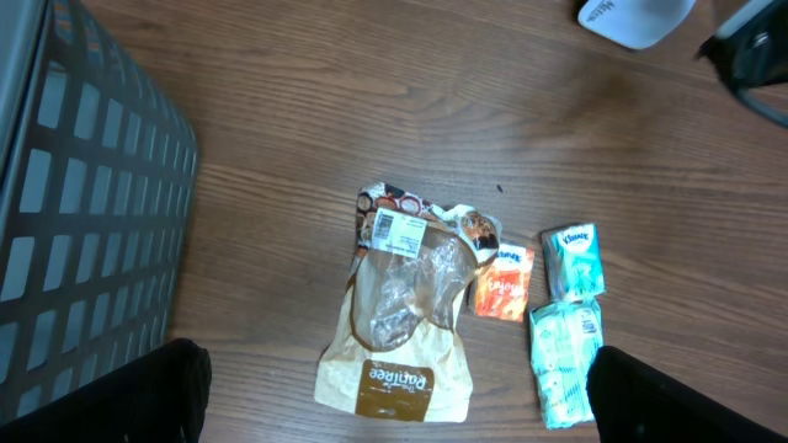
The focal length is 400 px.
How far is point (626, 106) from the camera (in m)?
0.437
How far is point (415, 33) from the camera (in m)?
0.416
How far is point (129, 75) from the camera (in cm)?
23.2
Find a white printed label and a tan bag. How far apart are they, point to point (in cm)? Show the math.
White printed label: at (398, 231), depth ~ 37.7 cm
Tan bag: at (392, 369), depth ~ 37.5 cm
Offset across the image ~ 12.9 cm
Depth offset = 37.7 - 37.5 = 0.2 cm
Straight-line distance = sqrt(offset across the image**2 + depth offset**2) = sqrt(12.9**2 + 0.2**2) = 12.9 cm
